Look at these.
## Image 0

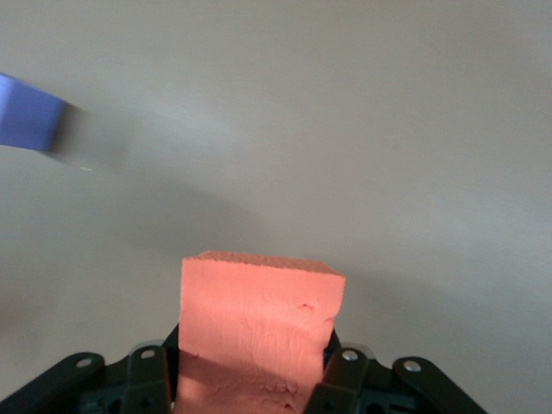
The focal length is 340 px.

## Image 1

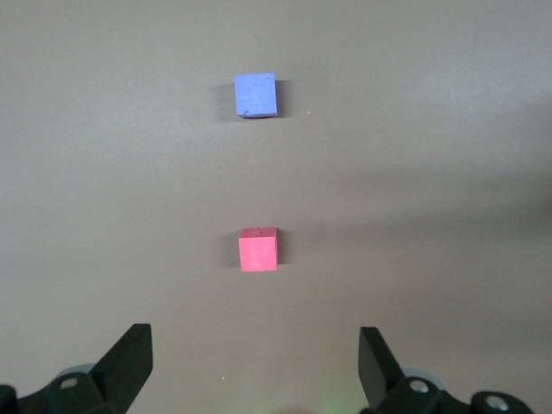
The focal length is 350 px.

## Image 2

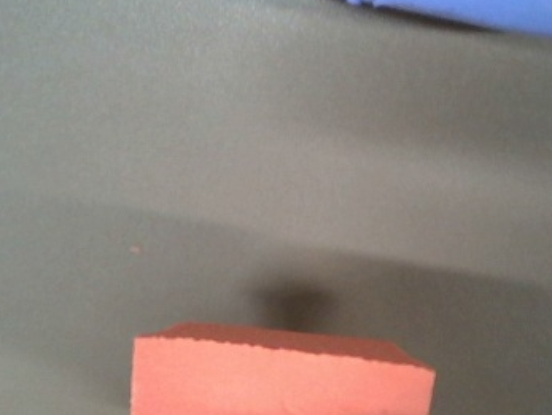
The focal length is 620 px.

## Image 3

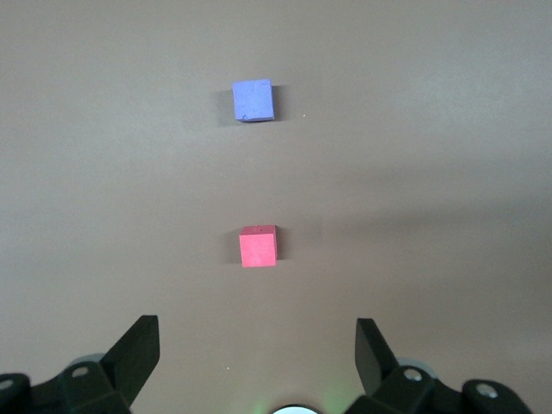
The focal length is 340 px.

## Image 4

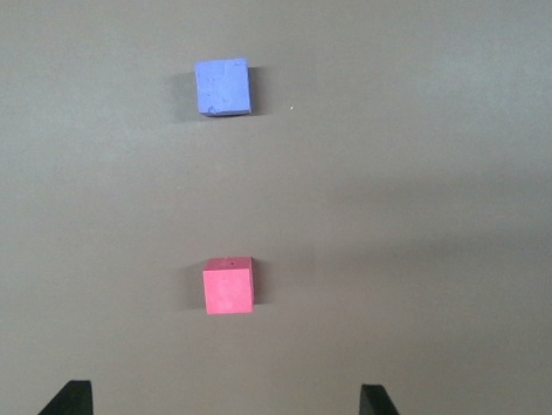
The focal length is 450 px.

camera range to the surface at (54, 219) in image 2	21.6cm.
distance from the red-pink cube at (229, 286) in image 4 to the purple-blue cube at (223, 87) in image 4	24.4cm.
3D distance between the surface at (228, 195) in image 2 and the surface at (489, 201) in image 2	8.1cm.
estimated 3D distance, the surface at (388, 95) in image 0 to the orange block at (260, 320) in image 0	25.6cm.
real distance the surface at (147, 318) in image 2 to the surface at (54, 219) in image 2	4.6cm.
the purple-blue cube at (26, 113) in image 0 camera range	31.5cm.
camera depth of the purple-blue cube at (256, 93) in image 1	53.5cm.
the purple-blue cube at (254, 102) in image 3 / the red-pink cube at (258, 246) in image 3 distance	24.0cm.
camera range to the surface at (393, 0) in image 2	12.2cm.
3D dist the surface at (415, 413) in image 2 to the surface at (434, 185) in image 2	8.8cm.
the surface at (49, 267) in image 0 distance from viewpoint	35.5cm.
